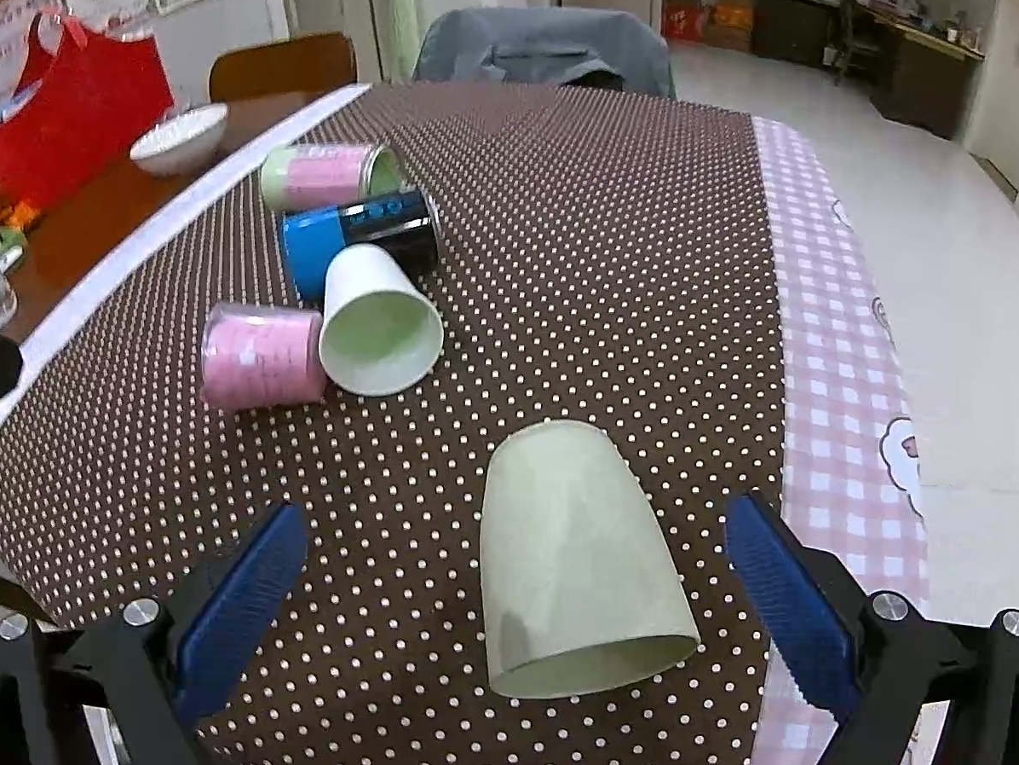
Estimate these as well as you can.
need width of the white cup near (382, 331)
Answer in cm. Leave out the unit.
7.0

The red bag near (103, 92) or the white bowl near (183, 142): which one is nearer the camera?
white bowl

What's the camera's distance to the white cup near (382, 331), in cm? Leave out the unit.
30.9

